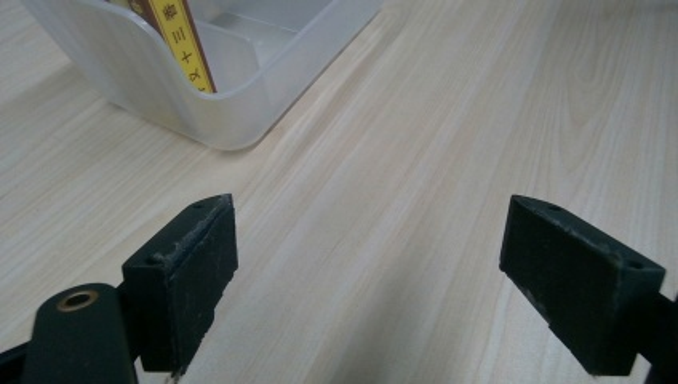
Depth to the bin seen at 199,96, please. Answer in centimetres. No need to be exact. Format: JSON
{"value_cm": 16}
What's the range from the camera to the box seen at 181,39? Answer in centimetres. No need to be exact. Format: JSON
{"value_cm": 17}
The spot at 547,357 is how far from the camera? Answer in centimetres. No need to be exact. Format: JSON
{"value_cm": 15}
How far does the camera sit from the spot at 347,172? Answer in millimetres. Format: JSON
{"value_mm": 204}
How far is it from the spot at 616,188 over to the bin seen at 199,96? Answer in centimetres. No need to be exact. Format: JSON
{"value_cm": 23}
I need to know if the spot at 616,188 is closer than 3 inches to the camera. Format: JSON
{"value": false}
